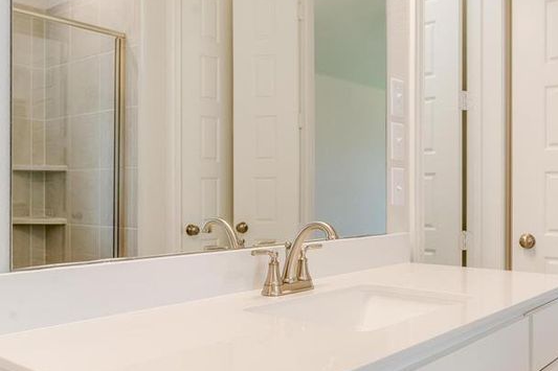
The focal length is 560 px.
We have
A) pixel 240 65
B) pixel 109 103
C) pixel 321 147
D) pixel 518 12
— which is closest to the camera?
pixel 109 103

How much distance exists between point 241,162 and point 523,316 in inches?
30.0

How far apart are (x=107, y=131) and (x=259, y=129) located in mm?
404

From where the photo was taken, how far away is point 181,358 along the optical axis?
0.79 metres

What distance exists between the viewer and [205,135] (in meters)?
1.28

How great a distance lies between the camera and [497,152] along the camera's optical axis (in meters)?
2.35

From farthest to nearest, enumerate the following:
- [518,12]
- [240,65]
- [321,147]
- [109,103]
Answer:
[518,12] > [321,147] > [240,65] > [109,103]

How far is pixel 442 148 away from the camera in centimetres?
242

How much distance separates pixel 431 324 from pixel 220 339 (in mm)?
373

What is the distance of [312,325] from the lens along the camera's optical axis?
97 cm

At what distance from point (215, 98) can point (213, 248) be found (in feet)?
1.11

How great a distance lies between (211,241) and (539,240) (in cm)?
160

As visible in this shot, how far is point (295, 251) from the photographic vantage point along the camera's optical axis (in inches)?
53.0

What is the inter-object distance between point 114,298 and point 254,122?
0.55 metres

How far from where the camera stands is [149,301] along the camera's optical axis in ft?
3.70

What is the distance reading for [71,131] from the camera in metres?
1.07

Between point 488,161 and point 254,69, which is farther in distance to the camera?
point 488,161

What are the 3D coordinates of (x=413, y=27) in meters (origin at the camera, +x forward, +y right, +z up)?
(1.97, 0.47, 0.56)

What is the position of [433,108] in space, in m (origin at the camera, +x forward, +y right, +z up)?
(2.47, 0.70, 0.35)

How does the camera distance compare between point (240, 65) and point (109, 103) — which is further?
point (240, 65)

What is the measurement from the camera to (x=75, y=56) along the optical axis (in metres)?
1.08

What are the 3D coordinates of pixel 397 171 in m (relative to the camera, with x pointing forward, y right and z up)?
(1.90, 0.41, 0.05)

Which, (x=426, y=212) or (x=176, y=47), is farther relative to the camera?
(x=426, y=212)
